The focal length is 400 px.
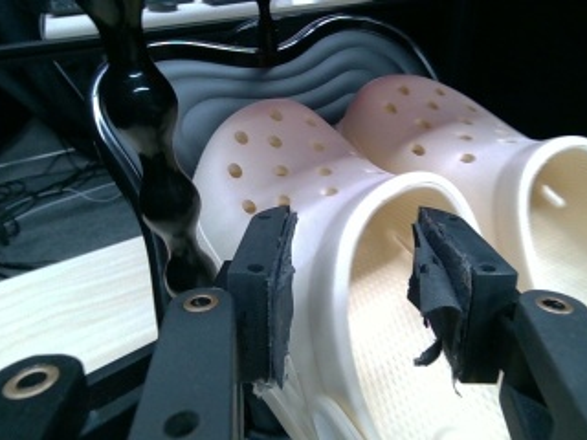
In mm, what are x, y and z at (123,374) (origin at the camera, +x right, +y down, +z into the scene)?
(-27, 25, 66)

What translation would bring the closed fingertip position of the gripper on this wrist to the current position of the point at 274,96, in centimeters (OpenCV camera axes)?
(-3.2, -10.4, 20.0)

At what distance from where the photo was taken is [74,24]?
1.149 m

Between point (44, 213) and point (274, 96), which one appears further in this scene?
point (44, 213)

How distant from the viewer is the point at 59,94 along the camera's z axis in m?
1.760

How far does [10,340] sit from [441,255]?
0.424 meters

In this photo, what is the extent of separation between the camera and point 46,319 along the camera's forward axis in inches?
15.63

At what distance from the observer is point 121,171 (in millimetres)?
258

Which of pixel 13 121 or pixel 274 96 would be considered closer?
pixel 274 96

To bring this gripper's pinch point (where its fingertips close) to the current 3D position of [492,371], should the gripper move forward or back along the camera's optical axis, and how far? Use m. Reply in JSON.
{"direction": "back", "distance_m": 0.036}

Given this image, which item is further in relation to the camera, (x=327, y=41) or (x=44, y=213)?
(x=44, y=213)

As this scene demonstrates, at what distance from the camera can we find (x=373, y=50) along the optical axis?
0.355 meters

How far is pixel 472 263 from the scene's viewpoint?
76 mm

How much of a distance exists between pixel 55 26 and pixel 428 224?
53.47 inches

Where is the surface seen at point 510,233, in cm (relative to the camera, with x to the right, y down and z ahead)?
(9.2, 0.6, 16.2)

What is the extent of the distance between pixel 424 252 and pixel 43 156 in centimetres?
224.9

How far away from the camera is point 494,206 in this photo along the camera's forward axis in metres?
0.170

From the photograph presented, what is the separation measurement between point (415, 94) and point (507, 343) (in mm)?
193

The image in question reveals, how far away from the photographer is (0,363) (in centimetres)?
35.9

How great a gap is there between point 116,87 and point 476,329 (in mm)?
94

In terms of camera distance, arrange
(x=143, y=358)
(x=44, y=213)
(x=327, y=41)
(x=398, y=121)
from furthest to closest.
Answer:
(x=44, y=213), (x=327, y=41), (x=398, y=121), (x=143, y=358)

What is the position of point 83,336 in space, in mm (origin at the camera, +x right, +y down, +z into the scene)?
(-191, 107, 376)

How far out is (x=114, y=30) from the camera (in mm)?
88

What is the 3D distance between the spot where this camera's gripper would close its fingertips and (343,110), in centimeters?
23.0

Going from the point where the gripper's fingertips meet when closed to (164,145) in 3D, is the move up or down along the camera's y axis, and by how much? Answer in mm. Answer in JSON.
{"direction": "up", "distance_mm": 26}

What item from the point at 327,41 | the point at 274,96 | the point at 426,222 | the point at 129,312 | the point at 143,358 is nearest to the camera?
the point at 143,358

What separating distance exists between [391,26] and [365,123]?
18.3cm
